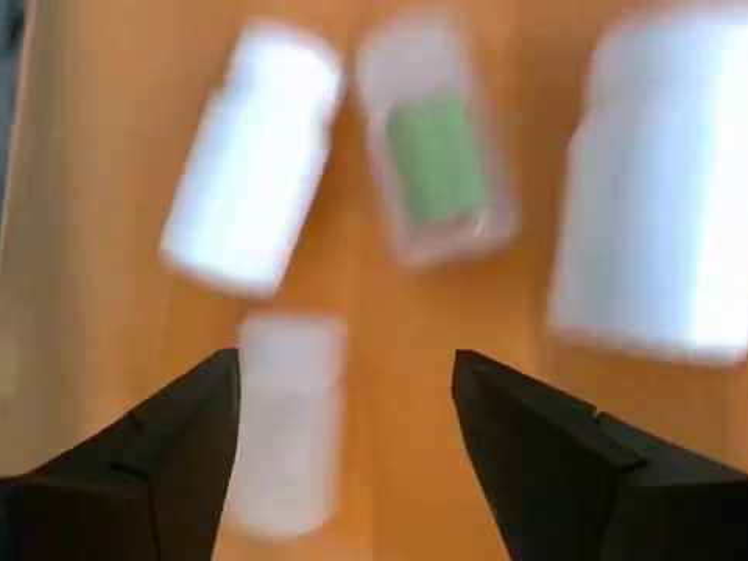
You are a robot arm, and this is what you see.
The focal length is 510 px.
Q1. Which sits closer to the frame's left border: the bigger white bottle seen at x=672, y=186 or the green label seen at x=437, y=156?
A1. The green label

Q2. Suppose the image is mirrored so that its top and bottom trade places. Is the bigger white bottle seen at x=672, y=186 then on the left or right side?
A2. Right

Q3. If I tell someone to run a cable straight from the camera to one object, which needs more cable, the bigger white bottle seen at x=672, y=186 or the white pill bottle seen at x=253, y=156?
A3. The white pill bottle

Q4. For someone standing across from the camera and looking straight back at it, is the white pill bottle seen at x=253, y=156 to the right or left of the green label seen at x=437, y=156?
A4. Right

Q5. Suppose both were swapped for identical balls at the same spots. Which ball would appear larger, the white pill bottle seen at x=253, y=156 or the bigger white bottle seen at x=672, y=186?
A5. The bigger white bottle

